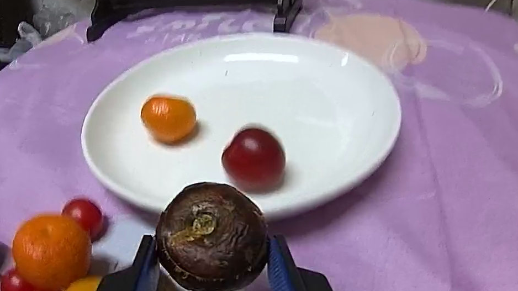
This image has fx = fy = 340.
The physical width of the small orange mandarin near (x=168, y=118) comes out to 0.042 m.
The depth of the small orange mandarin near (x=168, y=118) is 0.249 m.
